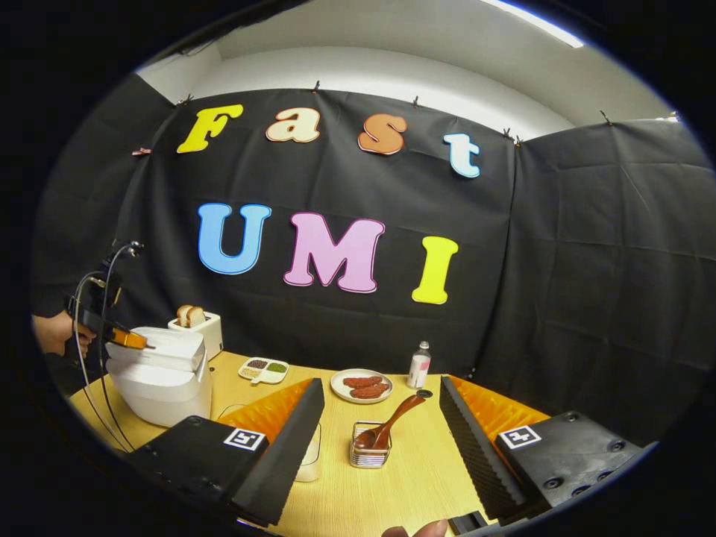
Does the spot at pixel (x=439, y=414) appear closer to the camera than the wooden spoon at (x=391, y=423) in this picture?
no
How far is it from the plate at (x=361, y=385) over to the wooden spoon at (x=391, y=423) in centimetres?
I get 31.0 centimeters.
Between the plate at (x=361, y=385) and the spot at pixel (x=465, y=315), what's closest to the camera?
The plate at (x=361, y=385), it seems.
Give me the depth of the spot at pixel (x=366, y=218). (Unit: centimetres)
I'd say 90.1 centimeters.
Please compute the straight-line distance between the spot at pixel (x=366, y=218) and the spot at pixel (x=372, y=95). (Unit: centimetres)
Around 80.5 centimeters, point to point.
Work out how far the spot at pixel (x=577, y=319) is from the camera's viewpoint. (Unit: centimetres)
Roughly 54.1 centimeters.
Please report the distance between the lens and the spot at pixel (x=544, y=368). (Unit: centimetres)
Roughly 60.6 centimeters from the viewpoint.
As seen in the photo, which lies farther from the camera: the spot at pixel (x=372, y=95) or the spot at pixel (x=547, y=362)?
The spot at pixel (x=372, y=95) is further.
